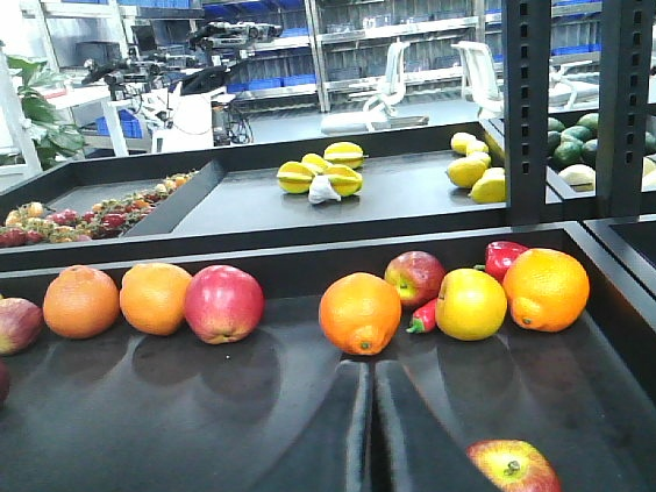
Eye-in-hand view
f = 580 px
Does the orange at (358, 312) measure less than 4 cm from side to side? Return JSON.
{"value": false}
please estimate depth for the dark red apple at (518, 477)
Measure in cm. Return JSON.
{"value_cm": 37.3}
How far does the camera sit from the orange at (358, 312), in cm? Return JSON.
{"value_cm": 63.8}
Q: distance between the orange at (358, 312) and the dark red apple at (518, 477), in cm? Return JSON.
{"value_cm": 29.9}
